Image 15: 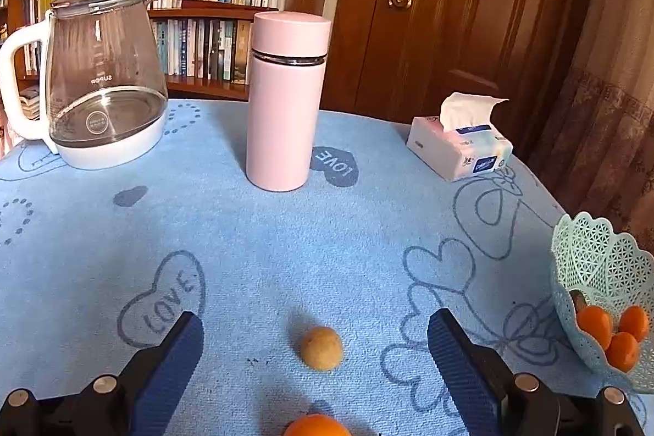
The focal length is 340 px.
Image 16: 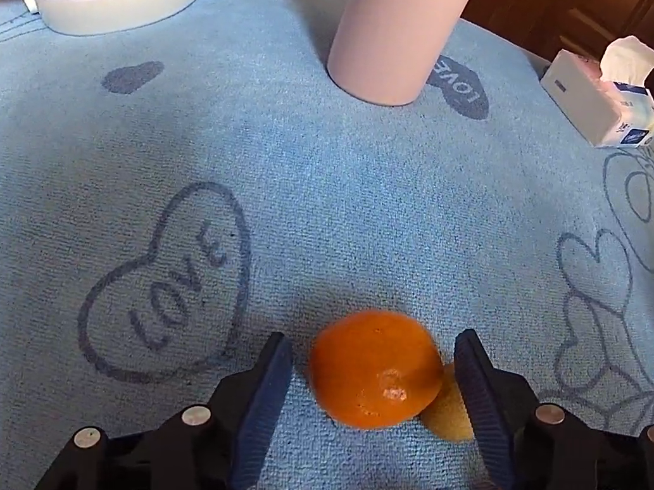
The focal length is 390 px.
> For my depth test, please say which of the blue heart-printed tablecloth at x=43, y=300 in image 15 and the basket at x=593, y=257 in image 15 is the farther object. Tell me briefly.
It would be the basket.
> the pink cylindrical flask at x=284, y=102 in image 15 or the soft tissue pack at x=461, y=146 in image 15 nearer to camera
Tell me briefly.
That would be the pink cylindrical flask.
